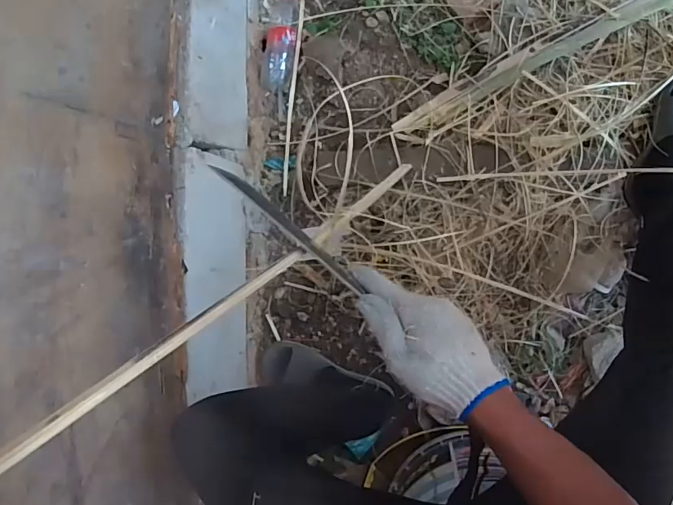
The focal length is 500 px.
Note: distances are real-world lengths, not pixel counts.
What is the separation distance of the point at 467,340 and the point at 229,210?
53.3 cm

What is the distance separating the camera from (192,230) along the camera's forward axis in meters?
0.752

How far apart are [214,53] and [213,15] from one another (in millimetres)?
76

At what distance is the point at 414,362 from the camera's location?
1.413 feet

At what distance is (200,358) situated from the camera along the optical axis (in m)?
0.751

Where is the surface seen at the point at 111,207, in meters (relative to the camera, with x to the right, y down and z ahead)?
(-0.288, -0.061, 0.600)

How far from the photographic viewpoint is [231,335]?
85.5 cm

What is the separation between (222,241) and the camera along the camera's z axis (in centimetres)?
82.8

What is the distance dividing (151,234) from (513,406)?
0.522 meters

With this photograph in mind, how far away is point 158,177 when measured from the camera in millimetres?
695

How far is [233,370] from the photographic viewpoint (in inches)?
33.63

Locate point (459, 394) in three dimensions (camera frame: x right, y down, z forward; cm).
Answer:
(10.8, 12.2, 41.7)

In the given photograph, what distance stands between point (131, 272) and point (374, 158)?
0.470 meters

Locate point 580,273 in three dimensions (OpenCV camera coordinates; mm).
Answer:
(414, 30, 779)

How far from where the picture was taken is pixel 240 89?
0.898m

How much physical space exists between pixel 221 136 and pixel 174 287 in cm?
29.4

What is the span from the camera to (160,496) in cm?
62.8
